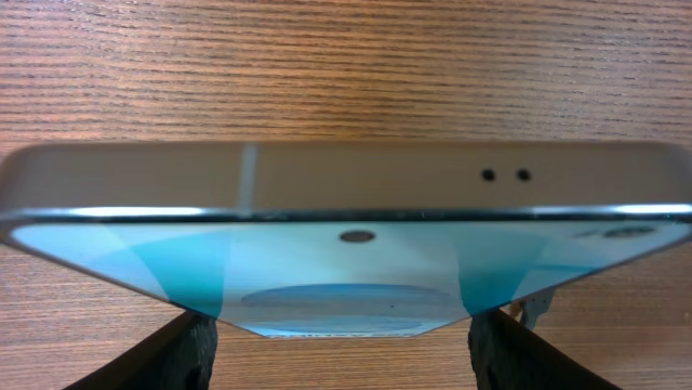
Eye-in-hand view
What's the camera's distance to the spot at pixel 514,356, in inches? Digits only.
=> 2.8
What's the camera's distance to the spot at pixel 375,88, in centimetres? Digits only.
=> 11.8
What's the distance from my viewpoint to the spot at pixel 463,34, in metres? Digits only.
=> 0.112
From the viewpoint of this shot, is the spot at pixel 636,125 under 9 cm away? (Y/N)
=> N.
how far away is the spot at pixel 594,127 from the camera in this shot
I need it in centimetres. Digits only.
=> 13.1
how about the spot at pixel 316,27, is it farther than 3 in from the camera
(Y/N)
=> Y.
